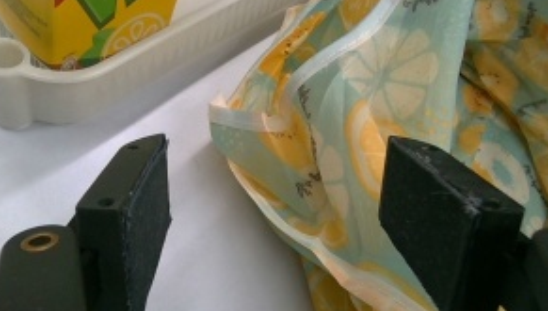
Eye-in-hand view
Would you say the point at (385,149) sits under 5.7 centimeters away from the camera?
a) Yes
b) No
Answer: b
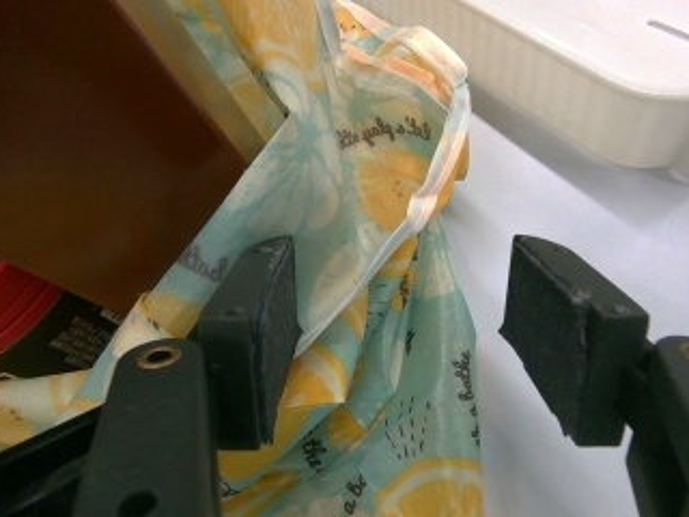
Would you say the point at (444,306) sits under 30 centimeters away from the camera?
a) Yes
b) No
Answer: a
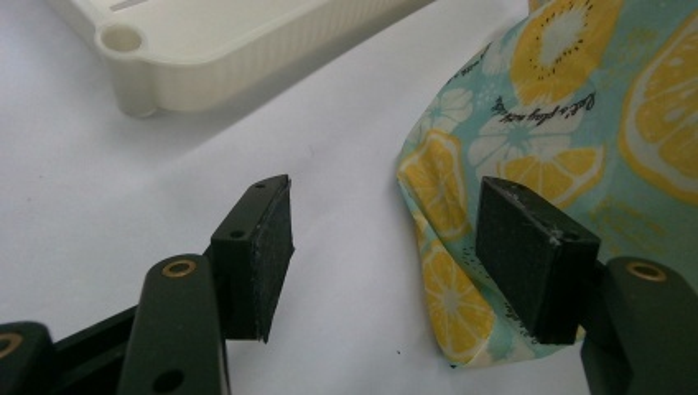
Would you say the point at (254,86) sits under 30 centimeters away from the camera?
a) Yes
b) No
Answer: a
